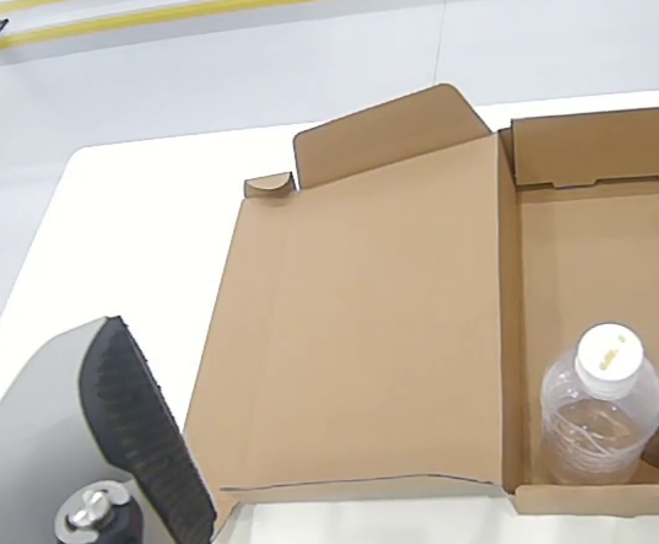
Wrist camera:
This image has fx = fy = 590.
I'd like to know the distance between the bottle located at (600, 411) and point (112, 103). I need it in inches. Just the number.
92.5
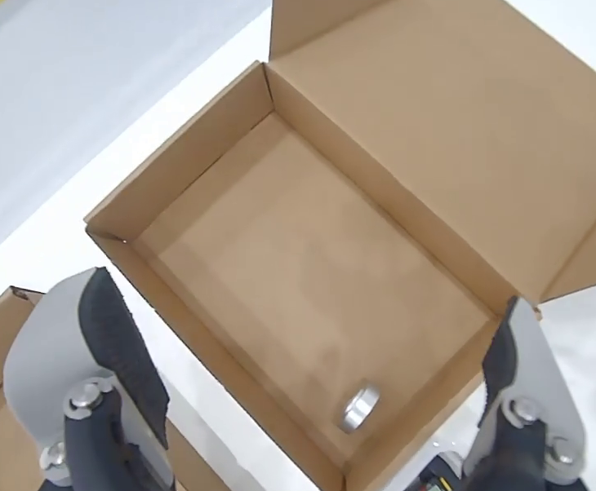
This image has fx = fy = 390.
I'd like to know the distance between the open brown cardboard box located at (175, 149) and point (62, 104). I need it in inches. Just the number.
54.6
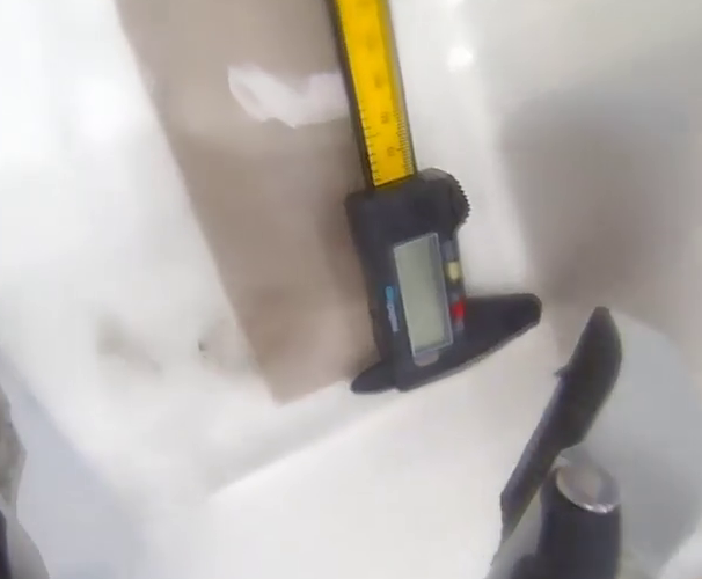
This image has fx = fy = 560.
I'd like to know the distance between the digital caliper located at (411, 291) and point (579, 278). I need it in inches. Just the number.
2.9
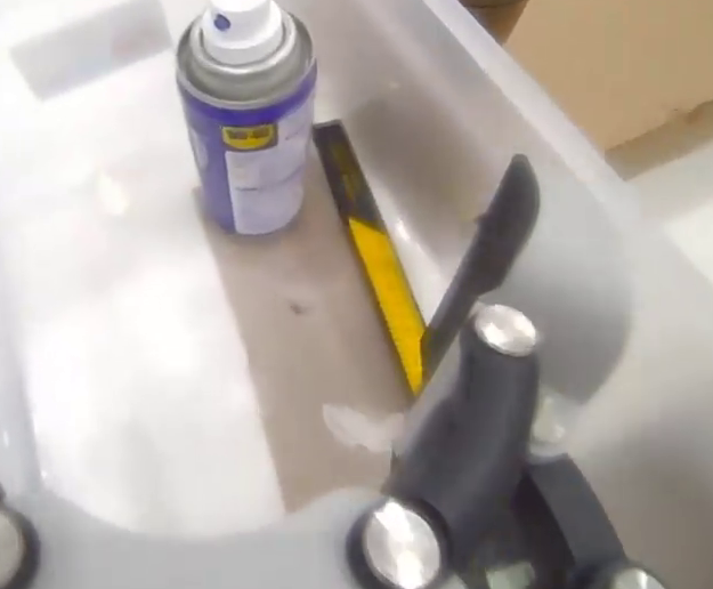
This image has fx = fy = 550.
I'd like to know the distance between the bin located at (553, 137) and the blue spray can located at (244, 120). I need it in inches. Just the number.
3.3
